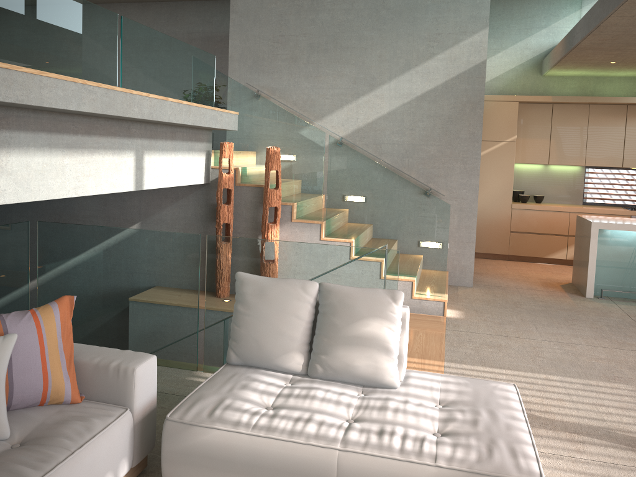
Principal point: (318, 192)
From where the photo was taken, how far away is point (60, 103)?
3218 mm

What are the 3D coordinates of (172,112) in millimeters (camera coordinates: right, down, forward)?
(-1190, -659, 4502)

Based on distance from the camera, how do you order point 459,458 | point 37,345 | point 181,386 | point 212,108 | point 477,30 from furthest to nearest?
point 477,30, point 212,108, point 181,386, point 37,345, point 459,458

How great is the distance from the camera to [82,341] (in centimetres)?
410

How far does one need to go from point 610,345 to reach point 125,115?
14.6ft

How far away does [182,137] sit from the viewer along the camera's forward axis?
5.29 m

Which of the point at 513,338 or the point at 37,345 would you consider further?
the point at 513,338

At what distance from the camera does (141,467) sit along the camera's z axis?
2.64 m

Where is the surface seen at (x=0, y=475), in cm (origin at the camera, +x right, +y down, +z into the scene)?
(-111, 99, 193)

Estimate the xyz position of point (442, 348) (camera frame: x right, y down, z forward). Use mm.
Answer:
(1031, 1294, 4544)

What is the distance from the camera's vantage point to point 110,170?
13.8 ft

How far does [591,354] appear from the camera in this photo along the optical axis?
14.9 ft

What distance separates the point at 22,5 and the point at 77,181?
3.97 feet

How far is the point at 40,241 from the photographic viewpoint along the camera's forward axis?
4.13m

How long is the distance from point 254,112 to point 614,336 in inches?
163

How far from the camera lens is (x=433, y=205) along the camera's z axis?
5506mm

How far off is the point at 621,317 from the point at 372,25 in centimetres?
434

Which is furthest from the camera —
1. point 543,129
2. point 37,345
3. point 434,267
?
point 543,129

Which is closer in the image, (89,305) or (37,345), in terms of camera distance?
(37,345)

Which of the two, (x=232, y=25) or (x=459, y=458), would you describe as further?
(x=232, y=25)

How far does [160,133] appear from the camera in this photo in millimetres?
4892

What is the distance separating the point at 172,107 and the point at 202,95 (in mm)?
1010

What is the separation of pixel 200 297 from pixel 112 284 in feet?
6.09
